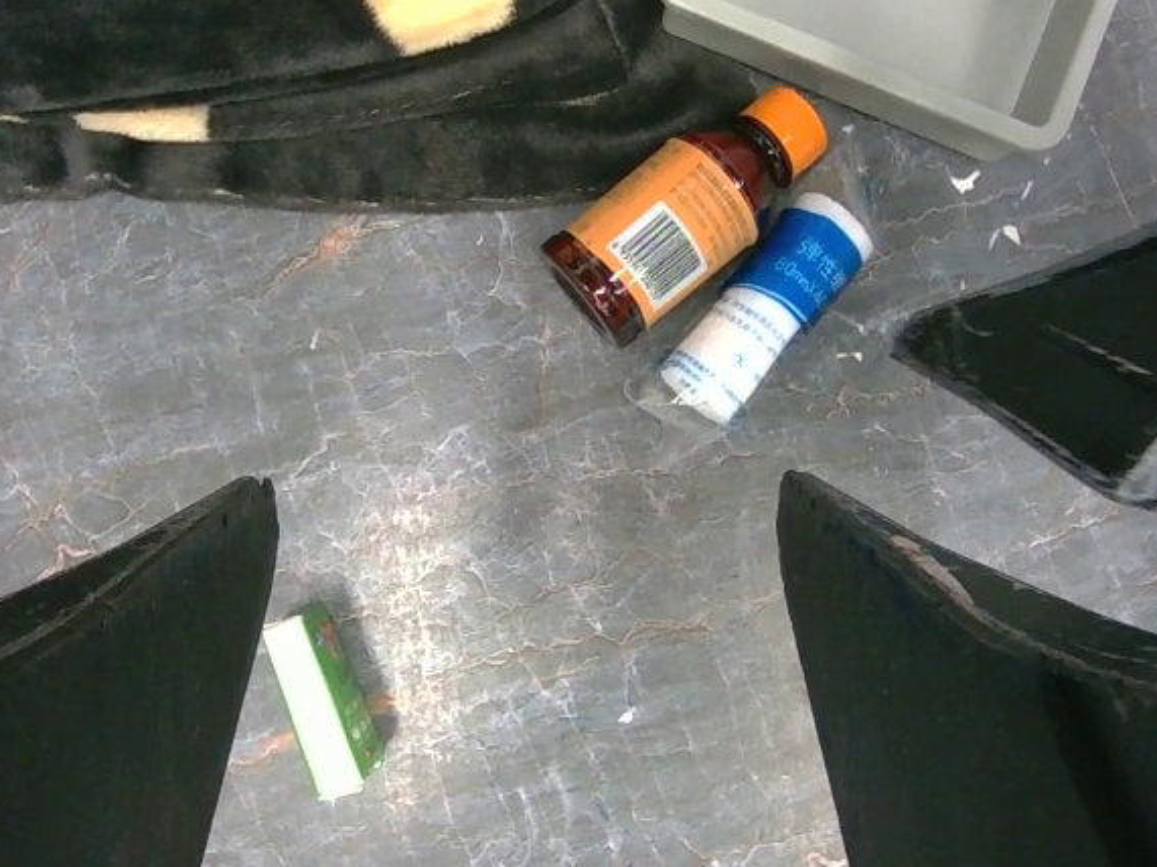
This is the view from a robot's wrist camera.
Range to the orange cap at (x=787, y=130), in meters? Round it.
0.28 meters
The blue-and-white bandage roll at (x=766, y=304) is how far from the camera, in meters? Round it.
0.28 meters
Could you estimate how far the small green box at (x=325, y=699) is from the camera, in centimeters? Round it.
28 centimeters
